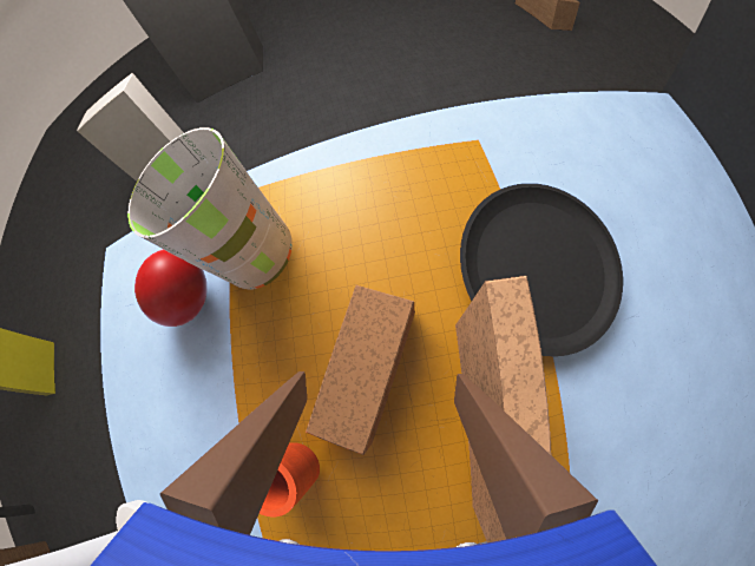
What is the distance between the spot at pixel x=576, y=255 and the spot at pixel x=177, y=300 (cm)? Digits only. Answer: 31.6
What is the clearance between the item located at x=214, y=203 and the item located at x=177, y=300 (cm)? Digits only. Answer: 0.8
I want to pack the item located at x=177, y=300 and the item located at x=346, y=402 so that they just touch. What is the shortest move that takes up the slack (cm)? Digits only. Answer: 12.4
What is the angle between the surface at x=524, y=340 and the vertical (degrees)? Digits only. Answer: 90
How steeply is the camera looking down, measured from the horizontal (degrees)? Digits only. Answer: 71
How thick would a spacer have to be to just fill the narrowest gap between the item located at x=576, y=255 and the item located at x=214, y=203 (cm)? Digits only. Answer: 13.5
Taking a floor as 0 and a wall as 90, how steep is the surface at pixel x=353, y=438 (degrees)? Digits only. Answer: 0
